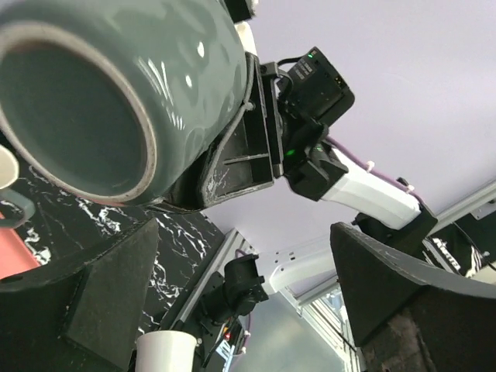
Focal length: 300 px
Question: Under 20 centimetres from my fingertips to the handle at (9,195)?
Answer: No

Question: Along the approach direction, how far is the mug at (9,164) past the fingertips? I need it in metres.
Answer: Approximately 0.165 metres

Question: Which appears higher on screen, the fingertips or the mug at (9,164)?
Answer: The mug at (9,164)

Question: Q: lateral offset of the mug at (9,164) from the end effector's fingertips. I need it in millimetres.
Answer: Left 280 millimetres

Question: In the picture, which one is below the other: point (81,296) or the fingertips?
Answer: Point (81,296)

